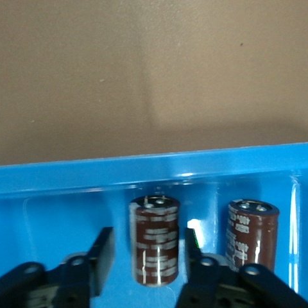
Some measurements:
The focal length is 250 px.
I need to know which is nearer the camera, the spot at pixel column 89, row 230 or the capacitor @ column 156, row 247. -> the capacitor @ column 156, row 247
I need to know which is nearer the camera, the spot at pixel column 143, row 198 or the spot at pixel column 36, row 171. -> the spot at pixel column 36, row 171
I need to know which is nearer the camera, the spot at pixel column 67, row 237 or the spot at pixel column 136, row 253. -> the spot at pixel column 136, row 253
